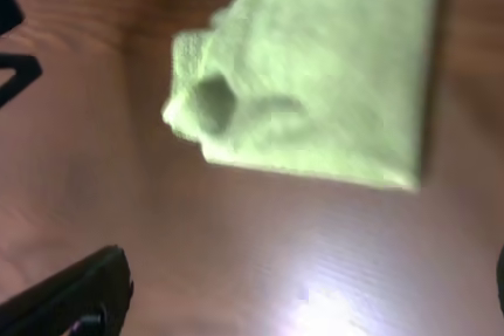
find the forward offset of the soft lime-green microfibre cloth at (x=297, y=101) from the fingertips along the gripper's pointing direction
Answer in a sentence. Ignoring sideways offset, the soft lime-green microfibre cloth at (x=297, y=101) is ahead of the fingertips along the approach axis by 5.3 inches.
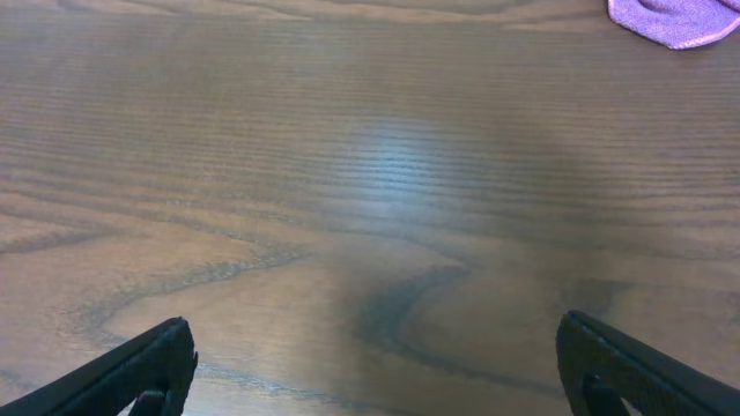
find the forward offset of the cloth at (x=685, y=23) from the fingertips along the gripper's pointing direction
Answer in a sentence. Ignoring sideways offset, the cloth at (x=685, y=23) is ahead of the fingertips along the approach axis by 7.6 inches.
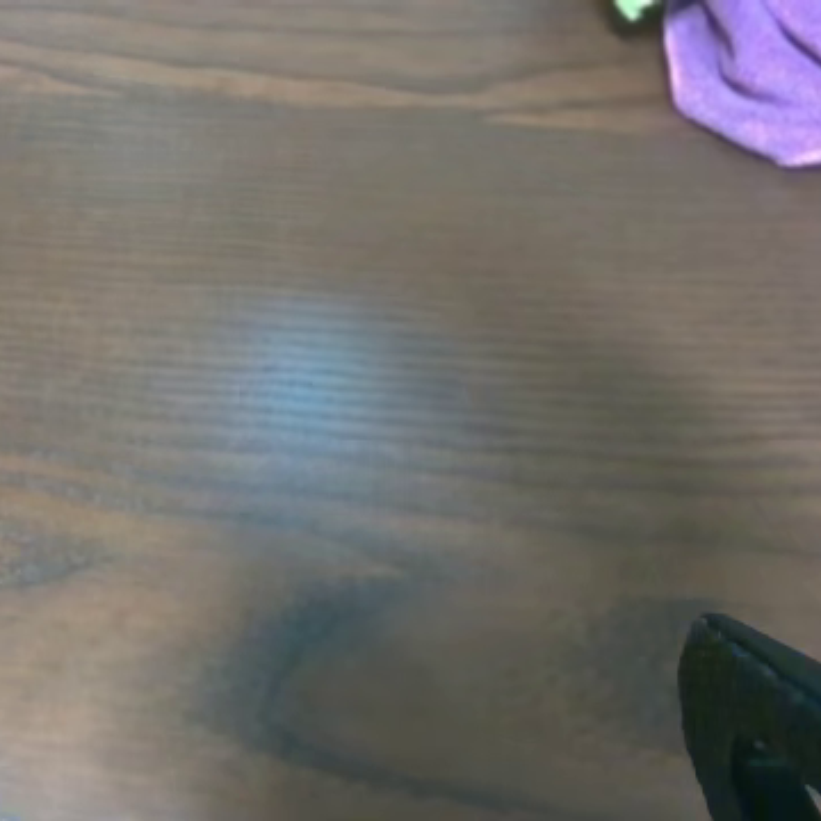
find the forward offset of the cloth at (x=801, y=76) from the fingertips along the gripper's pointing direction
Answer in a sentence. Ignoring sideways offset, the cloth at (x=801, y=76) is ahead of the fingertips along the approach axis by 8.6 inches.
